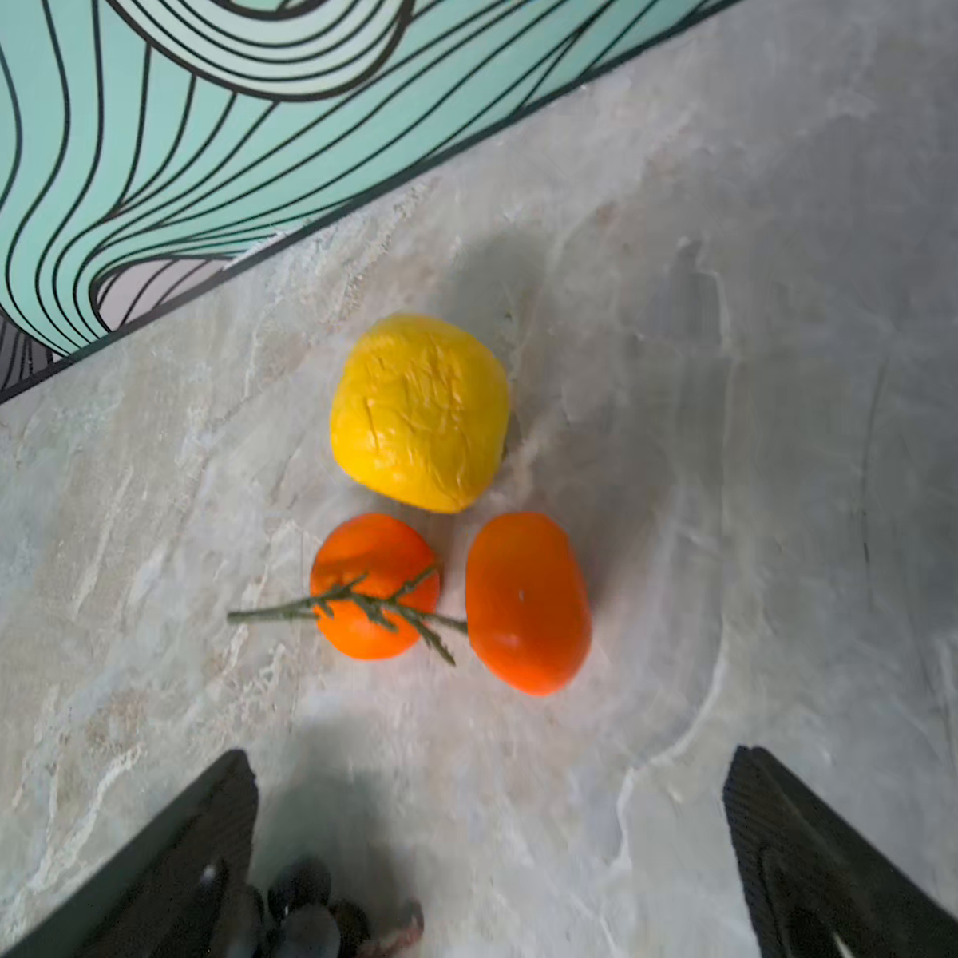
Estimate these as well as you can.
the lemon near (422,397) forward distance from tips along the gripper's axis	7.4 centimetres
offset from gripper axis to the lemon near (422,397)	1.7 centimetres left, 4.1 centimetres up
